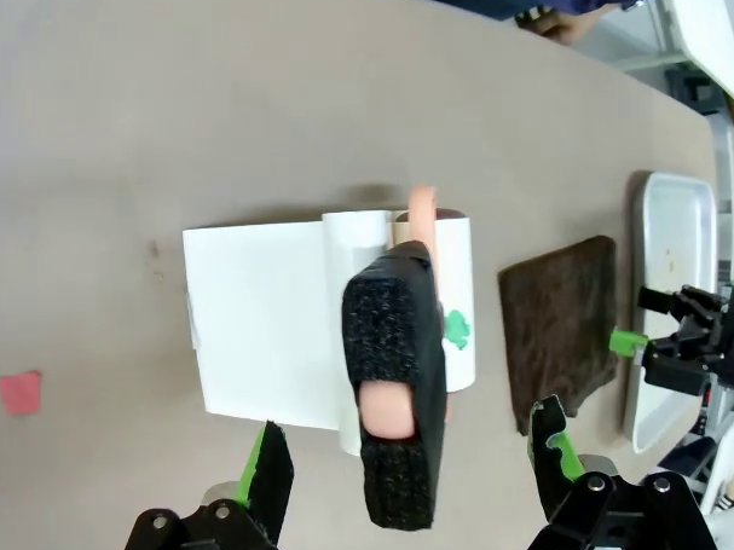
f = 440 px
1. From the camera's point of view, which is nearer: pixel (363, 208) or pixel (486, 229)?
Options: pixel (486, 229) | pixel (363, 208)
pixel (363, 208)
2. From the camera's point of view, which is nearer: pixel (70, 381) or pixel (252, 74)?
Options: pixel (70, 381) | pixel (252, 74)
pixel (70, 381)
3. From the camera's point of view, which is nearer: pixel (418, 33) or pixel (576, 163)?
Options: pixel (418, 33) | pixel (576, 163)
pixel (418, 33)
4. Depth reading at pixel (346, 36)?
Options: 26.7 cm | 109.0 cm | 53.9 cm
26.7 cm
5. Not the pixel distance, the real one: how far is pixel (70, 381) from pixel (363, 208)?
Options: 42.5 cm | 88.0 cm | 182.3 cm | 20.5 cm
20.5 cm
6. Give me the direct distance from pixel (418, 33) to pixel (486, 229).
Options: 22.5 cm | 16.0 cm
16.0 cm
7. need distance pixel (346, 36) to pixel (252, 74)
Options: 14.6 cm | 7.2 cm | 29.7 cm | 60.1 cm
7.2 cm
